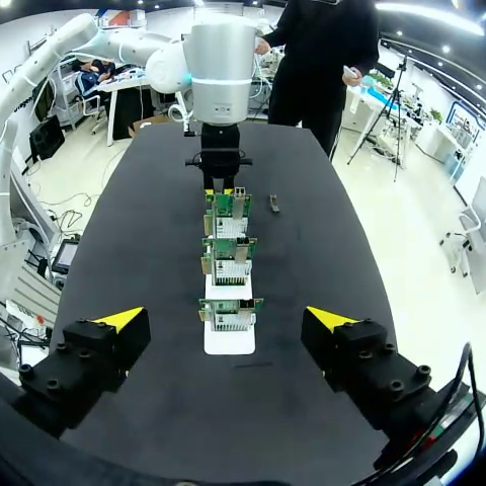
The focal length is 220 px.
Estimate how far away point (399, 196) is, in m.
1.782
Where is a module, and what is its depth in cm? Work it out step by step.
Location: (226, 260)
Edges: (201, 261), (251, 261)
Span in pixels = 251 - 201 = 50 px
Real span ~ 6.8 cm
Depth = focal length * real span / span in pixels = 220 * 6.8 / 50 = 29.9 cm
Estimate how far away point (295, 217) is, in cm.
46.6
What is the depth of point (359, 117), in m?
2.513
